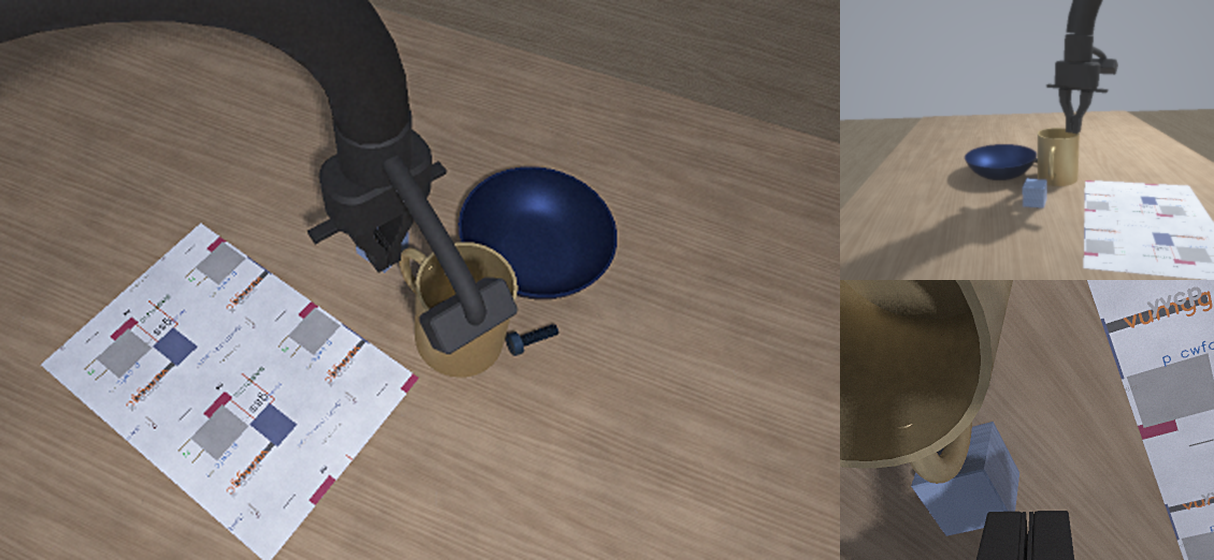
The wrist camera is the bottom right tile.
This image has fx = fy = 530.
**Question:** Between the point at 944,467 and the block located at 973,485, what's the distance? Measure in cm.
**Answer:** 6.7

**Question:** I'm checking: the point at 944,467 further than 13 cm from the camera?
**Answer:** yes

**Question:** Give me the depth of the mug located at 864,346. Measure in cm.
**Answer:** 21.8

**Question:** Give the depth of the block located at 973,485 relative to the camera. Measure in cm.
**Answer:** 25.9

